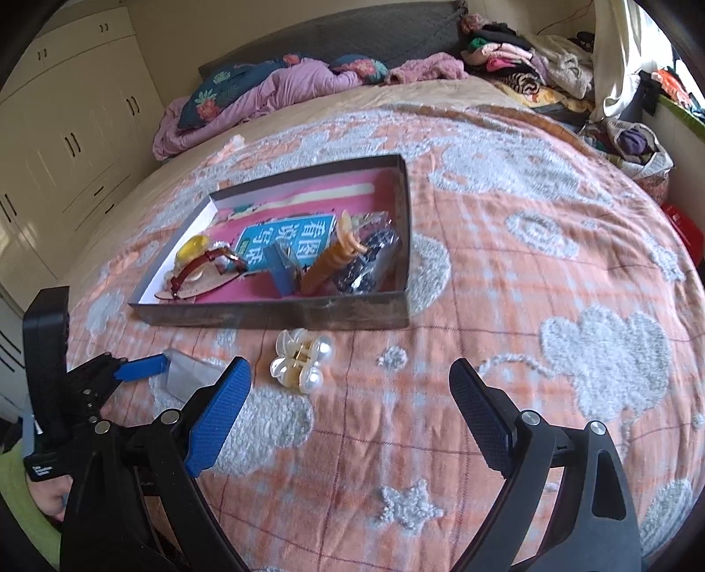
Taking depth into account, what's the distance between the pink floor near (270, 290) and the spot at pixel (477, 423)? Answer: 0.205 metres
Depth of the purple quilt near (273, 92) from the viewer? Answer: 1.145 metres
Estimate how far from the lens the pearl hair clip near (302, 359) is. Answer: 0.173 metres
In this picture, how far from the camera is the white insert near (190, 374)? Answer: 0.189 metres
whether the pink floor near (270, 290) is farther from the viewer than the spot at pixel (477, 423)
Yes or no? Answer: yes
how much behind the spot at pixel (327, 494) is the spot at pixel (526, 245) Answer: 0.076 metres
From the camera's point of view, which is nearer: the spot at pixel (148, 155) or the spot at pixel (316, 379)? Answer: the spot at pixel (316, 379)
